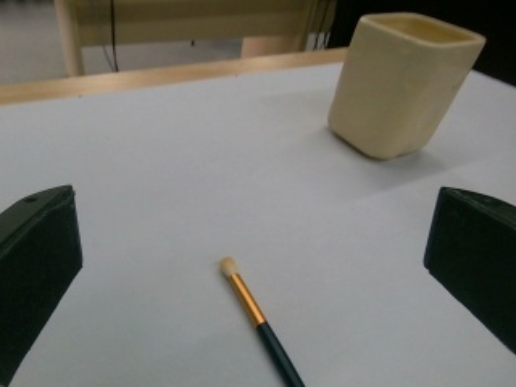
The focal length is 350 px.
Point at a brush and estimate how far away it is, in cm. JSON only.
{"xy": [229, 266], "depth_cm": 22.0}
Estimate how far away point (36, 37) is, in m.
2.517
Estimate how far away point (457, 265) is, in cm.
8.6
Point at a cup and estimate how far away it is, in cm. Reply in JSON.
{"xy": [411, 54], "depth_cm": 27.2}
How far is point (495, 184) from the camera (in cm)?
32.7
